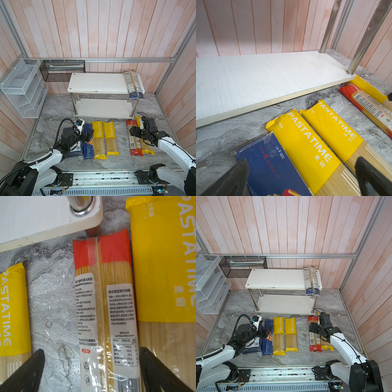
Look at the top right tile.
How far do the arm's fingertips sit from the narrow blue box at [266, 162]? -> 0.105 m
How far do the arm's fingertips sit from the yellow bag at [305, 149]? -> 0.124 m
